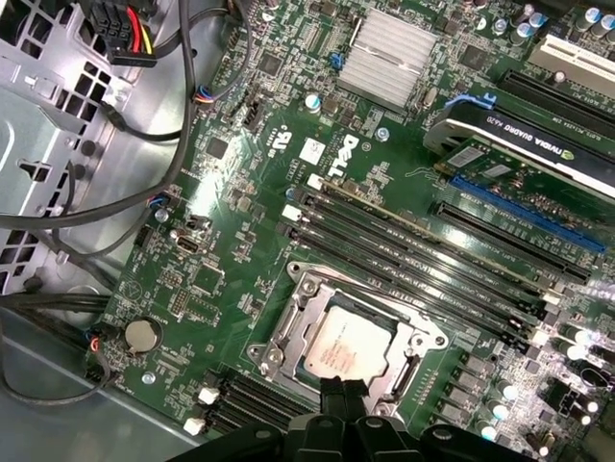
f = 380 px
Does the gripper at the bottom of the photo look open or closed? Closed, or nearly so
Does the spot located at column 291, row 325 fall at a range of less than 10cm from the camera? no
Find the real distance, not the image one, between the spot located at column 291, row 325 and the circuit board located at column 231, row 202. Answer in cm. about 8.1cm
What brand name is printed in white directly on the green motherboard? Dell
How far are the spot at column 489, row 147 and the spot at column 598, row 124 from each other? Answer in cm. about 10.8cm
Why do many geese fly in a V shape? Flying in a V helps them save energy by using the lift from the bird in front.
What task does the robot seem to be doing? Working on the processor in a computer
